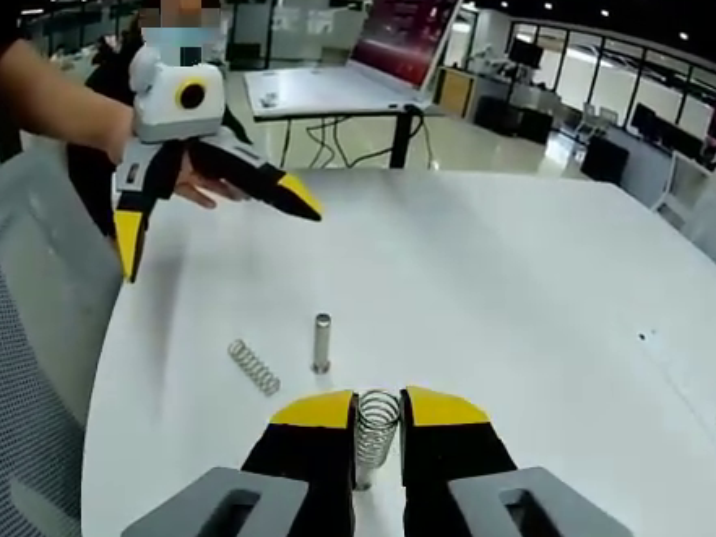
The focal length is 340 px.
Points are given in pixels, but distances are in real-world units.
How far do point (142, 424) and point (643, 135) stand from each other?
17.926ft

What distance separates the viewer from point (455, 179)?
2.117ft

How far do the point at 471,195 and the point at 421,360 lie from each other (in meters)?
0.395

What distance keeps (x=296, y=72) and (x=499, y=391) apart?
66.5 centimetres

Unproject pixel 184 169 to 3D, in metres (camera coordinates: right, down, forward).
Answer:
(-0.164, -0.090, 0.284)

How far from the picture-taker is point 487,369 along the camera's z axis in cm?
28.6

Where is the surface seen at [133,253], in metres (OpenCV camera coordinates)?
(-0.140, -0.006, 0.182)

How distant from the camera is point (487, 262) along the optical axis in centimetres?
42.3

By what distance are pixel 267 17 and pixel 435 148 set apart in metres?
3.711

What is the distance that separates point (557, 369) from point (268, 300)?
0.292 meters

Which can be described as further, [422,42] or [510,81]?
[510,81]

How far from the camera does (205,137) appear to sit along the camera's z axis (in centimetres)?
26.7

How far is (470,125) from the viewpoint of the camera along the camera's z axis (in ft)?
15.067

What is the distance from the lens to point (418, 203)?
53.4 centimetres

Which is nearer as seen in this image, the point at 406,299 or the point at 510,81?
the point at 406,299

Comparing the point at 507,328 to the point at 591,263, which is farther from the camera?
the point at 591,263

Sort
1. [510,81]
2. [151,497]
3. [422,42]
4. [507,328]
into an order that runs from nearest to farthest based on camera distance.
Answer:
[151,497] → [507,328] → [422,42] → [510,81]

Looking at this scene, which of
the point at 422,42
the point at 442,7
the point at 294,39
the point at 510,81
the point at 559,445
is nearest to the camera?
the point at 559,445

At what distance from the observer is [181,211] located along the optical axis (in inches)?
17.21

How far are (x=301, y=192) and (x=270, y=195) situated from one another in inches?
1.03

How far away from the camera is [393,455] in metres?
0.218

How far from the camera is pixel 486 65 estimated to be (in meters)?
4.436

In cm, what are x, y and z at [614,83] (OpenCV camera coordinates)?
(424.1, -297.0, 388.8)
